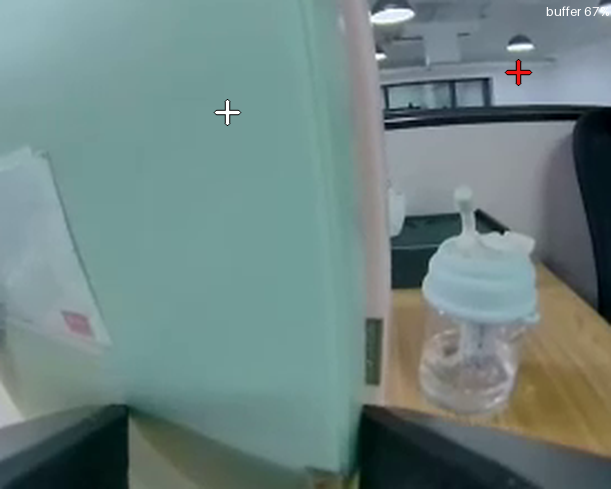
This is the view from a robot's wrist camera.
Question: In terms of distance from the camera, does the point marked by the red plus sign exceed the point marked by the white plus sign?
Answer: yes

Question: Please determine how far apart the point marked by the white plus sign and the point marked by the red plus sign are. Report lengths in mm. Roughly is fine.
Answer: around 6549 millimeters

